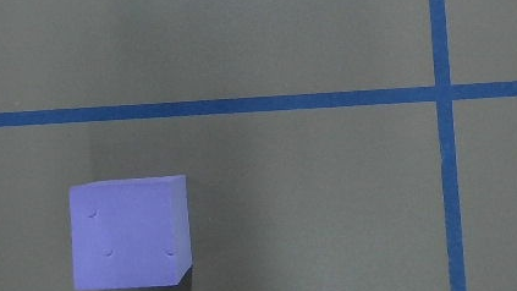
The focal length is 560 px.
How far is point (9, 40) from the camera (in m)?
0.406
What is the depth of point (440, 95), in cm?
37.5
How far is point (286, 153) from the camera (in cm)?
38.3
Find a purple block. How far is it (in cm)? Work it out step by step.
Pixel: (130, 223)
Edge pixels: (72, 236), (188, 229)
Apparent size = sqrt((188 - 72)**2 + (236 - 229)**2) = 116 px
Actual size ~ 7.2 cm
Depth = focal length * actual size / apparent size = 560 * 7.2 / 116 = 34.8 cm
